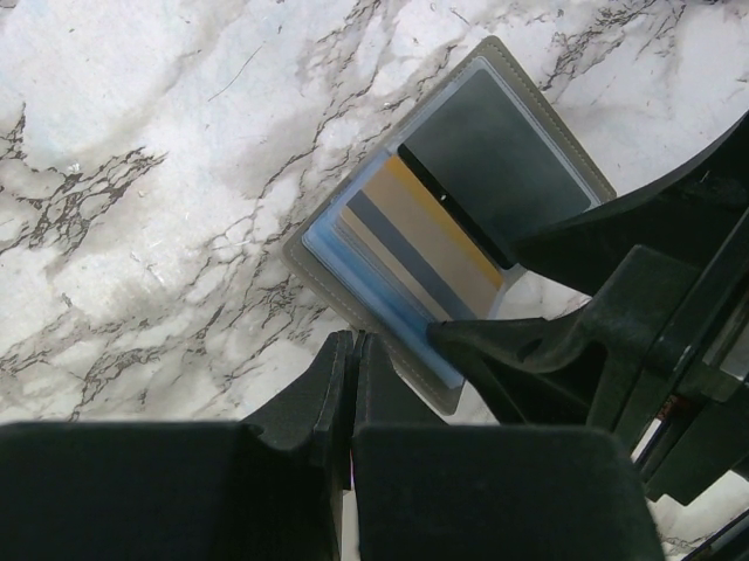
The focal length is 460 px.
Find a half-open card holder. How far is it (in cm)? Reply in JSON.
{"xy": [404, 250], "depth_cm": 19.8}
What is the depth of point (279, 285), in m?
0.23
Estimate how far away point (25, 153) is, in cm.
19.7
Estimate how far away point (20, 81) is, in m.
0.19
